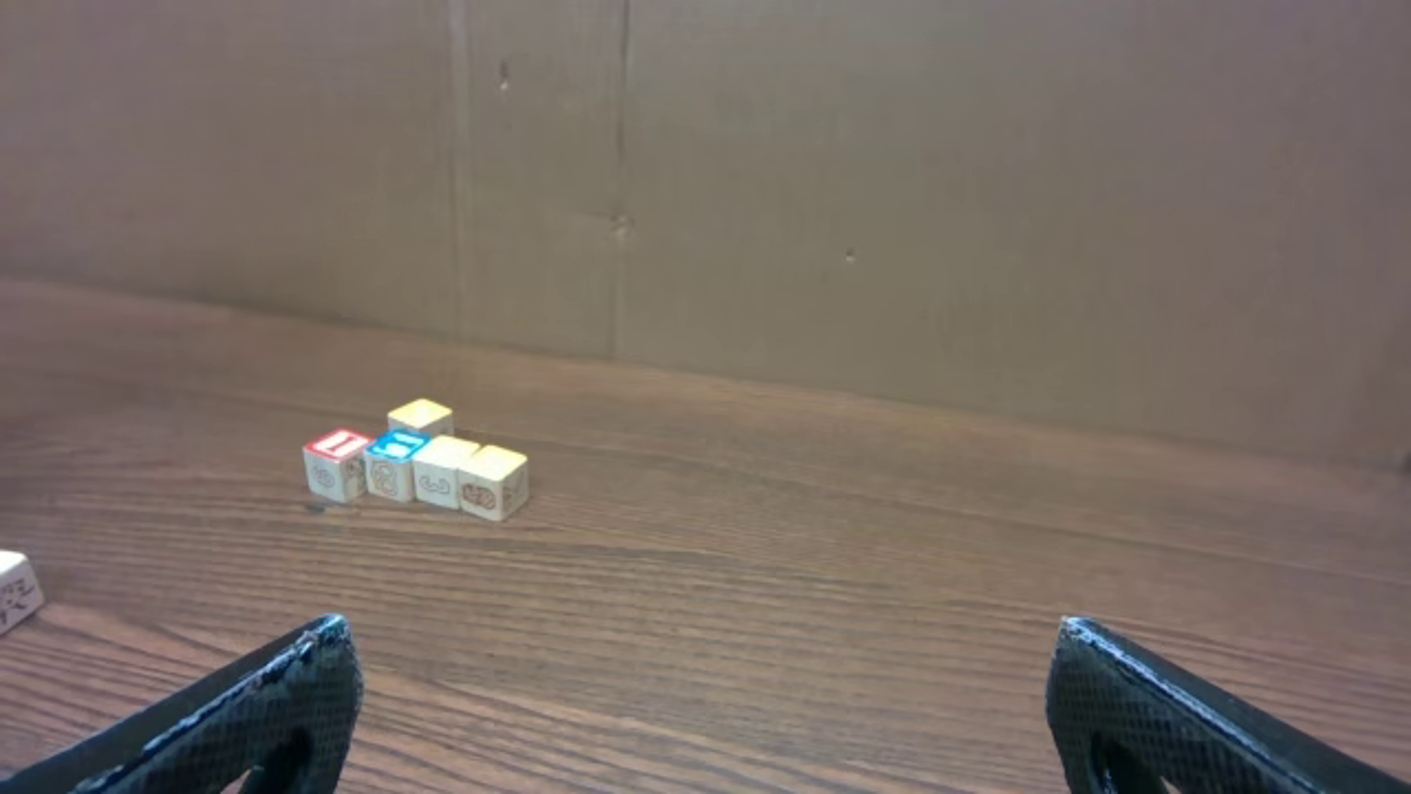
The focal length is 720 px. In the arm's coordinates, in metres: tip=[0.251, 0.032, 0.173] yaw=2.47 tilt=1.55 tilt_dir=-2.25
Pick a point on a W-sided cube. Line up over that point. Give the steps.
W-sided cube: at (331, 453)
Where the gripper would land: below the picture
Gap right in the picture ≈ -0.204 m
Gap up in the picture ≈ 0.290 m
Picture right, in the arm's axes = (cos(yaw), sin(yaw)) = (cos(2.47), sin(2.47)) = (-0.783, 0.622)
Picture up, in the arm's axes = (-sin(yaw), cos(yaw)) = (-0.622, -0.783)
Move = gap right × picture right + gap up × picture up = -0.204 × (-0.783, 0.622) + 0.290 × (-0.622, -0.783) = (-0.021, -0.354) m
Goal = tip + move = (0.251, 0.032) + (-0.021, -0.354) = (0.230, -0.322) m
Length of the move = √((-0.021)² + (-0.354)²) = 0.355 m
Lined up to begin with (within 0.02 m)? 0.355 ≥ 0.02, so no
